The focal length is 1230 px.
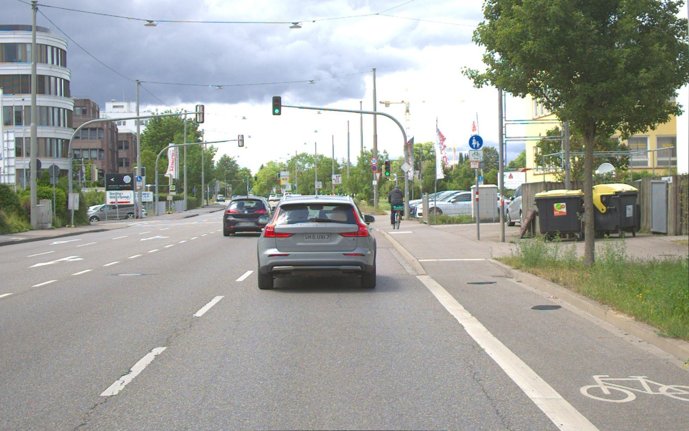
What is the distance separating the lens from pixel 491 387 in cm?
955

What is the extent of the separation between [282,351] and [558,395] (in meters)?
3.31

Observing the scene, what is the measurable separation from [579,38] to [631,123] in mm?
2396

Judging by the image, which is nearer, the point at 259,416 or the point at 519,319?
the point at 259,416

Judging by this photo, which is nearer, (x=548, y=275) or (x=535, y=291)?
(x=535, y=291)

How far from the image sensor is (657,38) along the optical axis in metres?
21.0

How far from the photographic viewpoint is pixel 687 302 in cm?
1454

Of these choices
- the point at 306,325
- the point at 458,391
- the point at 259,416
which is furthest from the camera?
the point at 306,325

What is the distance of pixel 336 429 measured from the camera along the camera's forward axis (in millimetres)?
7822

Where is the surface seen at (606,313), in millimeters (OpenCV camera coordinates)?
(3169, 1217, 14763)

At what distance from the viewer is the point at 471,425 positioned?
793 centimetres

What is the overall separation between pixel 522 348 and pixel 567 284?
23.2ft

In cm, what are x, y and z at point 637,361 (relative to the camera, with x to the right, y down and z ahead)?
(266, 135, 1109)

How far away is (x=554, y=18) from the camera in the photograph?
20300 millimetres

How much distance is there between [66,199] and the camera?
204 ft

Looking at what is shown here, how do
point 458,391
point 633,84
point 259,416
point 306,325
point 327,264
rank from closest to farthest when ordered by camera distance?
point 259,416, point 458,391, point 306,325, point 327,264, point 633,84

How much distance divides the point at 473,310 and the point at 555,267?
5.88 meters

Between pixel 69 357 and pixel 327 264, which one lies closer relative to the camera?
pixel 69 357

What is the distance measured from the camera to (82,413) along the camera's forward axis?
8.26 m

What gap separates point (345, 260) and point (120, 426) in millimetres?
10220

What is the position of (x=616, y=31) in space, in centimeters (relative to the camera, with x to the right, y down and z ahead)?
(470, -305, 2105)

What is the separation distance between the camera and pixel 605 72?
20558mm

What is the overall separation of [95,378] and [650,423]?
4.39m
